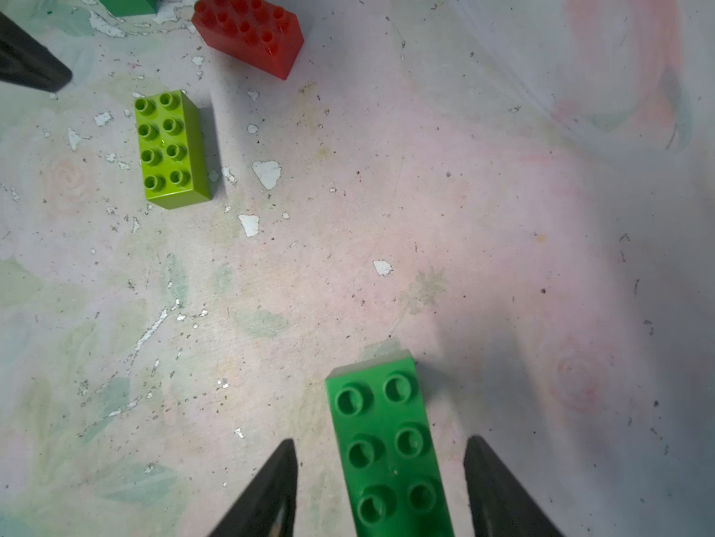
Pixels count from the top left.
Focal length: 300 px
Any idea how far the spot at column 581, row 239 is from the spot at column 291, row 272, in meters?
0.198 m.
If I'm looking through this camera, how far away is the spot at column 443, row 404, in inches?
7.5 in.
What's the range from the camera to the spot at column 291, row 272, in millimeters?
210 mm.
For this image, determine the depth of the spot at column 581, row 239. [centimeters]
19.7 cm.
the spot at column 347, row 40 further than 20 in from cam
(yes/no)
No.
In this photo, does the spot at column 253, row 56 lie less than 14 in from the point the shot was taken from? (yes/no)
Yes.
